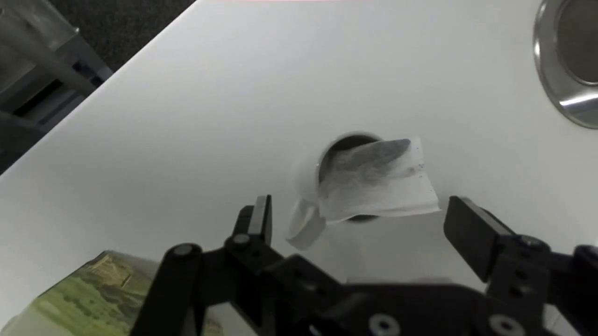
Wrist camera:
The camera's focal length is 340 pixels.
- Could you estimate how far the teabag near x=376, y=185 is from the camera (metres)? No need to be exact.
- 0.24 m.
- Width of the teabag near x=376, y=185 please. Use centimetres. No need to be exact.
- 7 cm.
